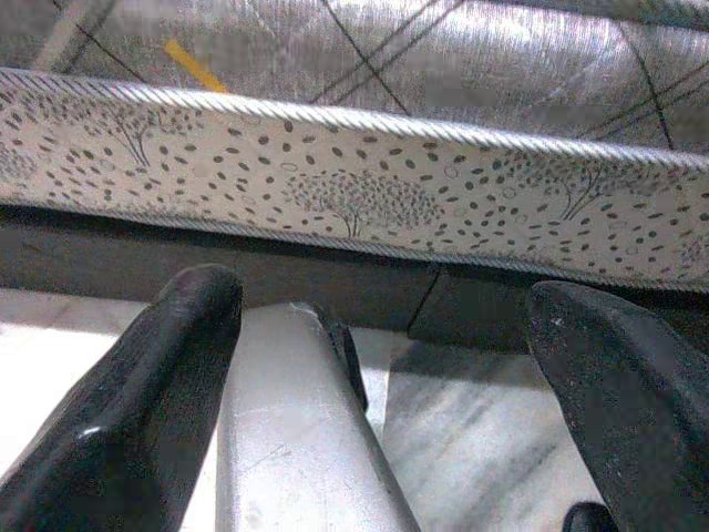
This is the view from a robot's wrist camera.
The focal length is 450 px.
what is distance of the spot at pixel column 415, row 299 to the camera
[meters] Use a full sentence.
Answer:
The spot at pixel column 415, row 299 lies at roughly 0.459 m from the camera.
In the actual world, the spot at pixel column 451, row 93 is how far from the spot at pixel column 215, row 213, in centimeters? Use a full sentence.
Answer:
The spot at pixel column 215, row 213 lies at a distance from the spot at pixel column 451, row 93 of about 20.0 cm.
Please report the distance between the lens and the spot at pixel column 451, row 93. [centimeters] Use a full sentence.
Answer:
Along the camera's viewing axis, the spot at pixel column 451, row 93 is 22.5 cm out.
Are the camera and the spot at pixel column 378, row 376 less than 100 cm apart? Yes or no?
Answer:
yes
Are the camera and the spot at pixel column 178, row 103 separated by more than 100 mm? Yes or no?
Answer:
yes
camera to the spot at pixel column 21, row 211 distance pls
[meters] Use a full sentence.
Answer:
In this image, the depth of the spot at pixel column 21, row 211 is roughly 0.383 m.
